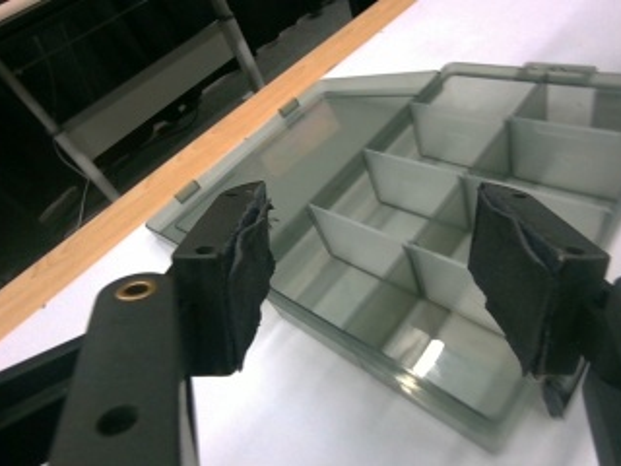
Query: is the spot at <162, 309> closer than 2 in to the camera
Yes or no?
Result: no
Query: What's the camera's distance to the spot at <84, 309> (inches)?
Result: 11.6 in
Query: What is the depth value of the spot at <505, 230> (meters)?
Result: 0.087 m
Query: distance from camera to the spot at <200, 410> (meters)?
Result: 0.209 m
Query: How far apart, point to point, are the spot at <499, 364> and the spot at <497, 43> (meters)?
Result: 0.296 m
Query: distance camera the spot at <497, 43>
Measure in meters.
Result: 0.351 m
